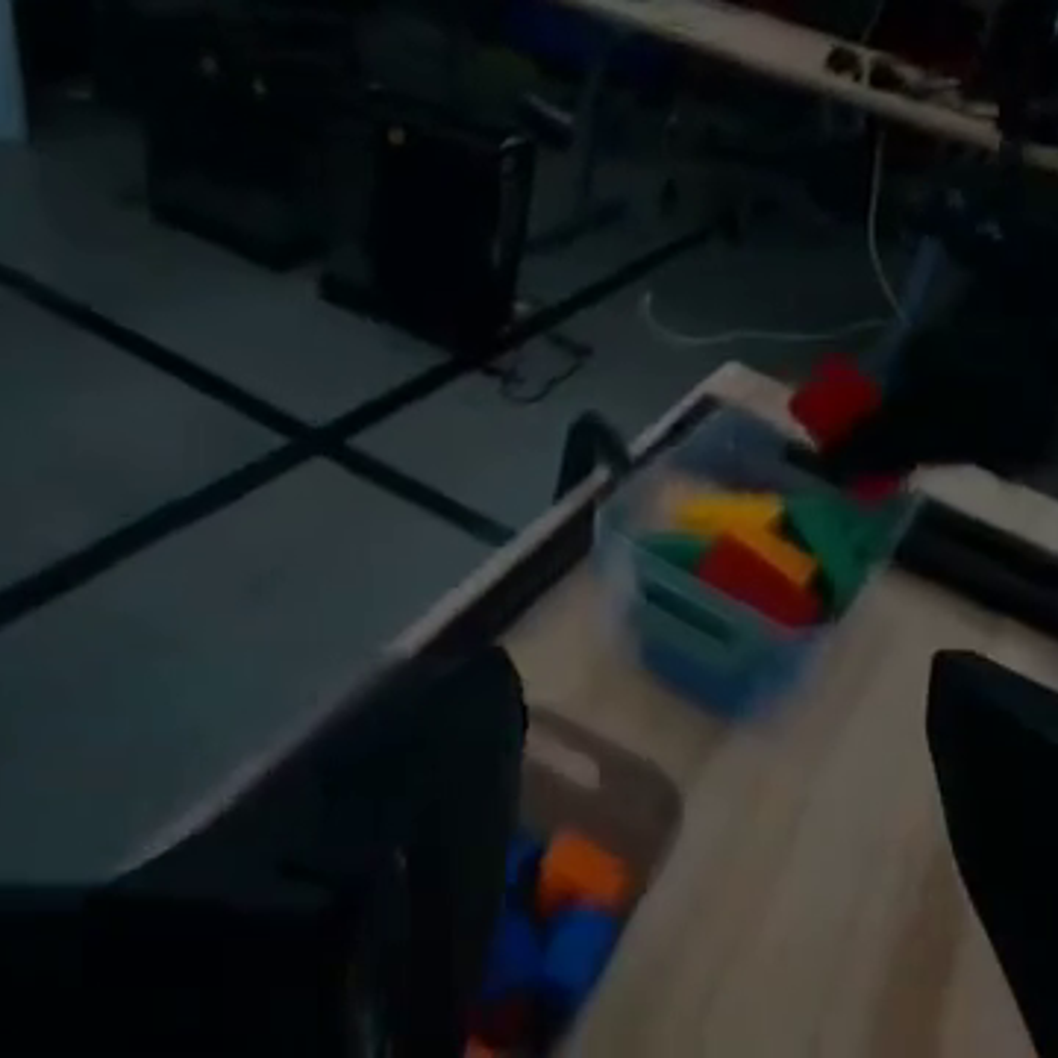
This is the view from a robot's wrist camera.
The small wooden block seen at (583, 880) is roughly three centimetres across.
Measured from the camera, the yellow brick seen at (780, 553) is fifty-four centimetres away.
